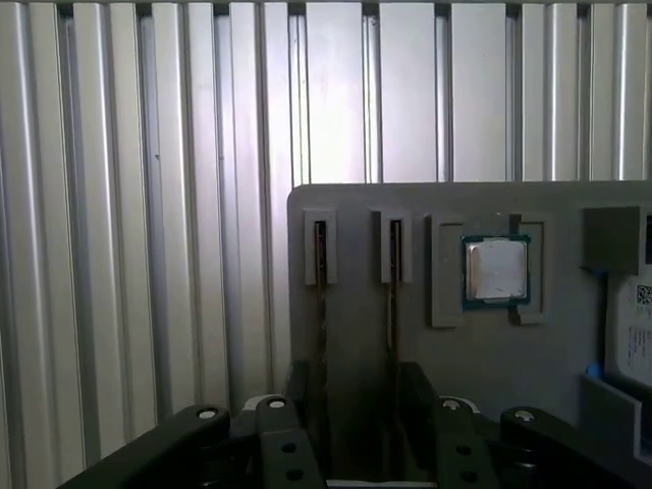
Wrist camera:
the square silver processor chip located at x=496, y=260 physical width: 32 mm
